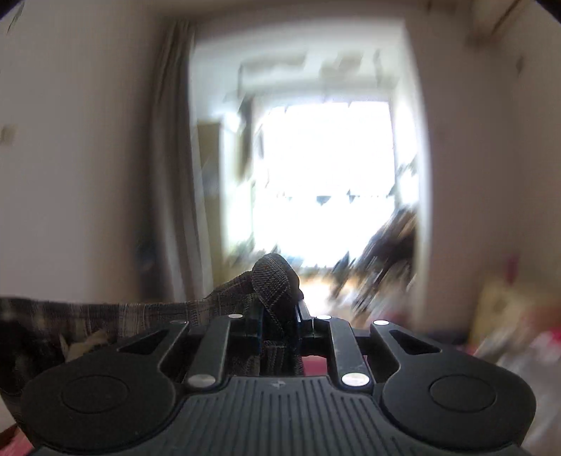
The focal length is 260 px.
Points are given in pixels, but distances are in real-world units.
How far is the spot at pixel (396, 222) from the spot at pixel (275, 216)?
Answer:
1.30 m
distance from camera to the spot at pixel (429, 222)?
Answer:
1.37 m
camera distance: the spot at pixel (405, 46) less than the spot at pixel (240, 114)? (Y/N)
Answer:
Y
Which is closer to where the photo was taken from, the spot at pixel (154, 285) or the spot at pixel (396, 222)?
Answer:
the spot at pixel (154, 285)
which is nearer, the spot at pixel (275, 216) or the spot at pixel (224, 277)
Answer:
the spot at pixel (224, 277)
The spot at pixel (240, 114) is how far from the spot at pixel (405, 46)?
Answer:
1.74 m
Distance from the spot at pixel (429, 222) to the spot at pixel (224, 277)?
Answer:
1.52 m
